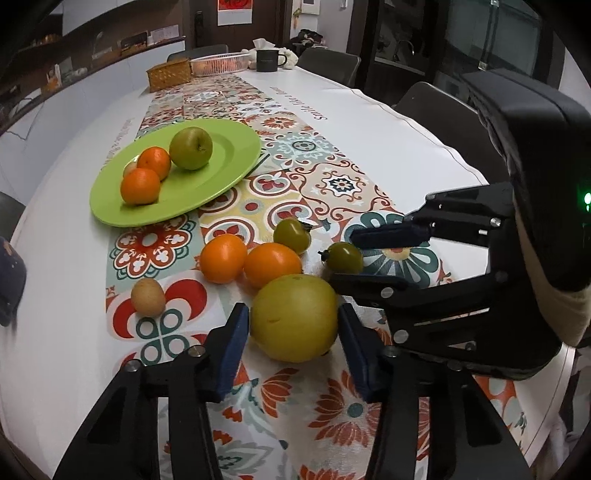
Suppose the camera sits at the origin with axes x right, y down, z forward. Where, in m, is the green apple?
(-0.104, -0.106, 0.199)
If the camera's axes are x right, y down, z forward, what are the coordinates of the black mug relative to the camera, in m?
(-0.094, -0.709, 0.620)
Output the position of the large yellow pear relative to the camera: x, y, z in m, axes x right, y down, z forward.
(0.001, 0.030, 0.100)
